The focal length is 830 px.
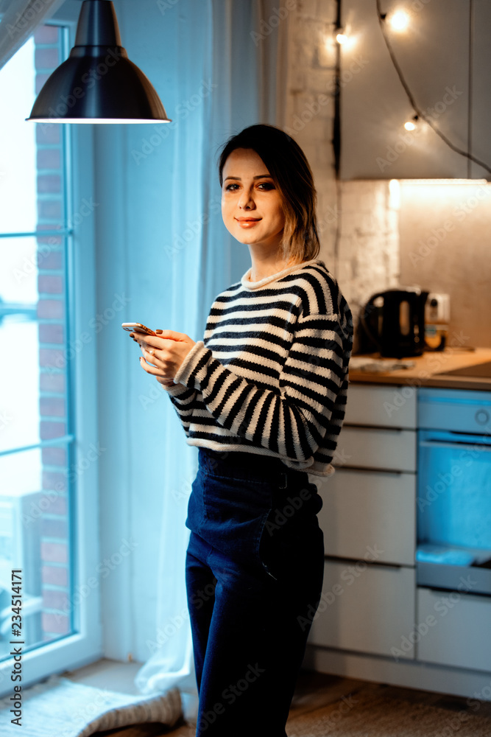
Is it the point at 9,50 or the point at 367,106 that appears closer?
the point at 9,50

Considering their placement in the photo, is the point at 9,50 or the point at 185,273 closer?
the point at 9,50

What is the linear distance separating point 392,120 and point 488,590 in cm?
162

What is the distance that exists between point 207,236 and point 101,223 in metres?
0.48

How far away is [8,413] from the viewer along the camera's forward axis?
7.91 ft

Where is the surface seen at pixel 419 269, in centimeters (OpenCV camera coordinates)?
(69, -39, 327)

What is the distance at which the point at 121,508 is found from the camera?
105 inches

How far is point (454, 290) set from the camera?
3223 mm

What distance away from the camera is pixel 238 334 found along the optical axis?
5.24 feet

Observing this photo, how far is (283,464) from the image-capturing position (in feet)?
5.13

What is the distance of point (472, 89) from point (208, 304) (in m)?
1.28

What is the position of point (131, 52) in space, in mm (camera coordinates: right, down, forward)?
(-338, -935, 2459)

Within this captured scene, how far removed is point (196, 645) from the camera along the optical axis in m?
1.67

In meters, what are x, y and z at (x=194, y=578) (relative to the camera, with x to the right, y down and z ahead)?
(-0.10, 0.41, 1.64)

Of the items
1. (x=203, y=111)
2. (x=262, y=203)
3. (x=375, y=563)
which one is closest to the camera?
(x=262, y=203)

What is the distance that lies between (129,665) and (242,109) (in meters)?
1.75

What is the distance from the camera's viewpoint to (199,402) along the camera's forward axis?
1.63 metres

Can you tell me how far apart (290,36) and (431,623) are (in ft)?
6.42

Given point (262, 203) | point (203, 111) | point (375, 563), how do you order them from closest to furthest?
point (262, 203)
point (203, 111)
point (375, 563)

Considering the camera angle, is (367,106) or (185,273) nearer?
(185,273)

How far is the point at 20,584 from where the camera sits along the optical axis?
2373 mm

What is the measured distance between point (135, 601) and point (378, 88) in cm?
195

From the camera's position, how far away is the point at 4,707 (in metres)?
2.34
